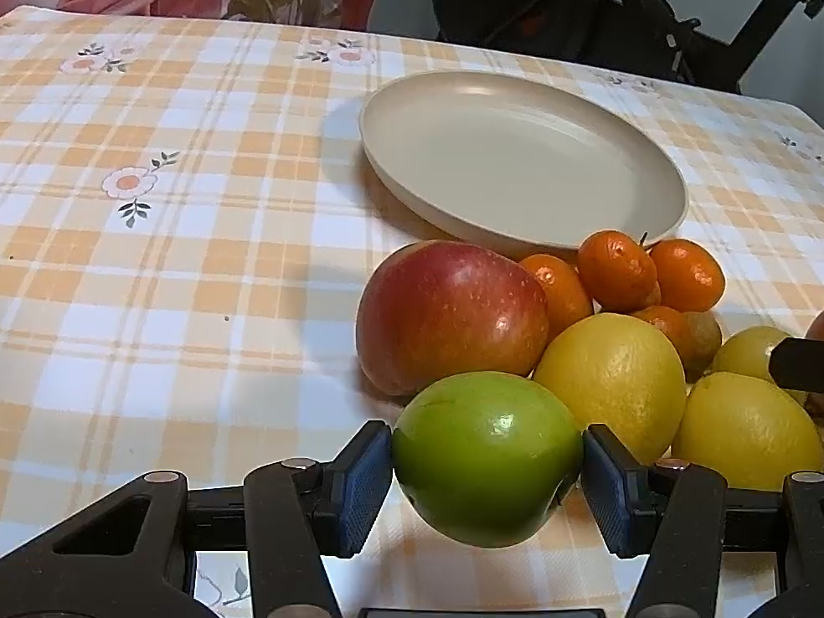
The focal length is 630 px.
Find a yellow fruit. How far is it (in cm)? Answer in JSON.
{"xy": [614, 369], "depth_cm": 20.2}
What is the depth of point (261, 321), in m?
0.25
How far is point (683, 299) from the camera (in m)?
0.30
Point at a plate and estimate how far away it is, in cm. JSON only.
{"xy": [512, 165], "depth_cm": 37.6}
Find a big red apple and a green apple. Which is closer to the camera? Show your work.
Big red apple: at (442, 308), depth: about 20.2 cm
Green apple: at (488, 448), depth: about 12.9 cm
Comparison: 12.9 < 20.2
Closer: green apple
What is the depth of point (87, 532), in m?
0.07
